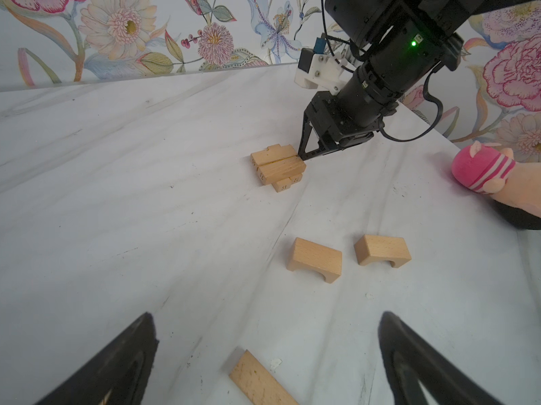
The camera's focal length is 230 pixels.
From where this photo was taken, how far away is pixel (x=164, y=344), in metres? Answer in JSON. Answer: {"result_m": 0.223}
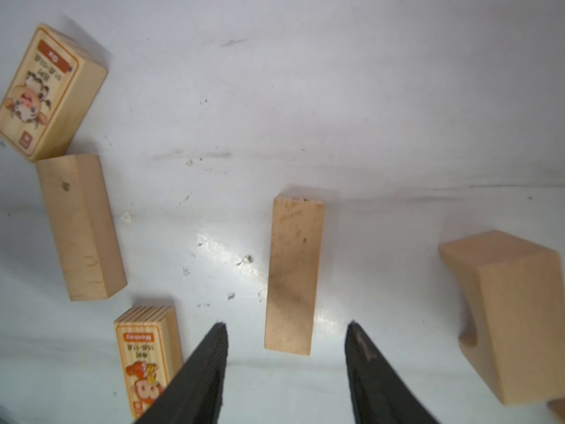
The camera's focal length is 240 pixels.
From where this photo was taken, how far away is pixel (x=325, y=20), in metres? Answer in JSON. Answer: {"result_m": 0.109}
